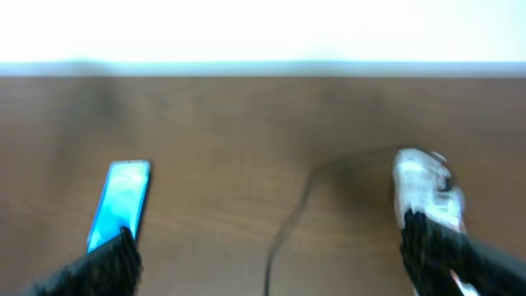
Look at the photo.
How far are you from the phone at [123, 201]? Measure from the fingertips. Measure in inches. 15.6 inches
